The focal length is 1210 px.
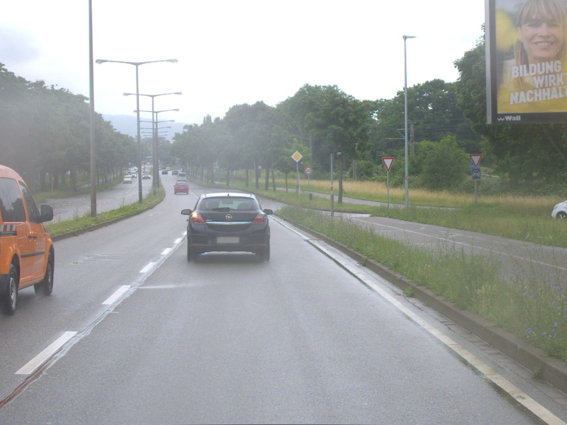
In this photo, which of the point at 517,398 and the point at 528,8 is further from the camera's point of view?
the point at 528,8

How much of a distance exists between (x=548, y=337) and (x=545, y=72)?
651 inches

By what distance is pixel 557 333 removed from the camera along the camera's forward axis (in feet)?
33.9

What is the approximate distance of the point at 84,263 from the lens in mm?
22805

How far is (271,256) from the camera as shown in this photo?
23753 millimetres

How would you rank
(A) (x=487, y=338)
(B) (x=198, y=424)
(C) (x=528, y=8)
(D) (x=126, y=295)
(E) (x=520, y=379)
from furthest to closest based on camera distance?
(C) (x=528, y=8)
(D) (x=126, y=295)
(A) (x=487, y=338)
(E) (x=520, y=379)
(B) (x=198, y=424)

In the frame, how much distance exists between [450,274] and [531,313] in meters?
5.62

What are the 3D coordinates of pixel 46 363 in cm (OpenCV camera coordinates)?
(-200, 127, 1026)

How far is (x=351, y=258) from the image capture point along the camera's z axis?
24762 millimetres

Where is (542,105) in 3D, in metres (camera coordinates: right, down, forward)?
(5.45, -2.23, 25.57)

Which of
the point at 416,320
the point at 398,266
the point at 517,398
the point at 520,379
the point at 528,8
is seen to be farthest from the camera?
the point at 528,8

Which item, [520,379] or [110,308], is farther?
[110,308]

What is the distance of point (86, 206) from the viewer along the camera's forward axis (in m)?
45.9

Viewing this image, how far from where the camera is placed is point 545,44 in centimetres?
2555

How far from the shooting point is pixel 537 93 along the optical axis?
2559 cm

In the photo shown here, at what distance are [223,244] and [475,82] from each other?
135 feet

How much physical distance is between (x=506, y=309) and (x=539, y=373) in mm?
2685

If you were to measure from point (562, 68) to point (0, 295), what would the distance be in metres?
15.9

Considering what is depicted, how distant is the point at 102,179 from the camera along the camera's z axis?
2014 inches

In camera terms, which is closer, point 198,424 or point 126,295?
point 198,424

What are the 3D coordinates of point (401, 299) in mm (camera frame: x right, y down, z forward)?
(1578, 1153, 16265)

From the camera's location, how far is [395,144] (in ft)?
199

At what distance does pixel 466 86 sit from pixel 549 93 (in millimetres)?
38273
